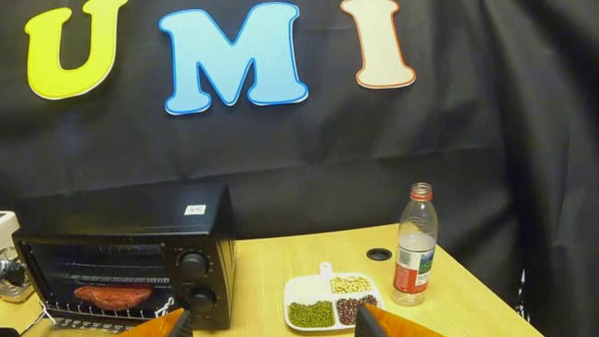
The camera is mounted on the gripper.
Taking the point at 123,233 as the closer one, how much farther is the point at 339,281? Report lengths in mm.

Around 159 millimeters deeper.

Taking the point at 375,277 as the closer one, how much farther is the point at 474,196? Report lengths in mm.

Around 271 millimeters deeper.

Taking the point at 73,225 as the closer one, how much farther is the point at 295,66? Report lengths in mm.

Around 357 millimeters deeper.

